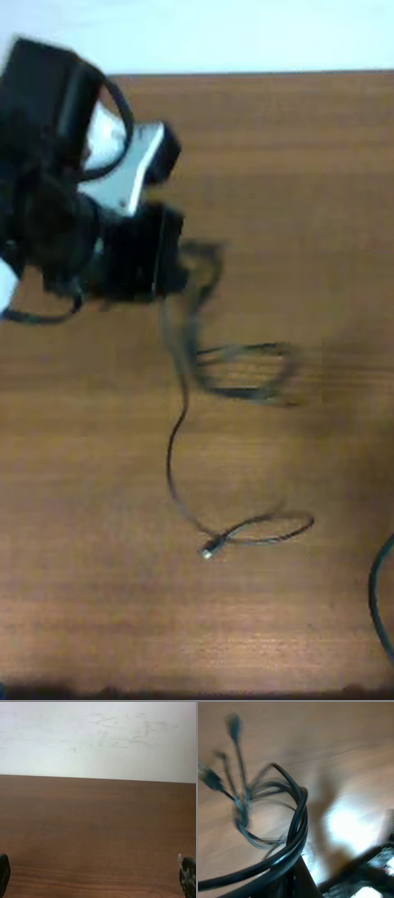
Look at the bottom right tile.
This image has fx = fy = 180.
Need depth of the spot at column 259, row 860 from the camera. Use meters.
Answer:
around 0.390 m
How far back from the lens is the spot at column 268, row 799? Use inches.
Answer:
around 15.3 in
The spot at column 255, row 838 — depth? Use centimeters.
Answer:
around 38.2 cm
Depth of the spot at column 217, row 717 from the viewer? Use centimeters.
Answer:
around 32.4 cm
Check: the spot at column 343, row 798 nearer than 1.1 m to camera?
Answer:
yes
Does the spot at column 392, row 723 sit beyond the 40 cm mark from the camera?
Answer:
yes
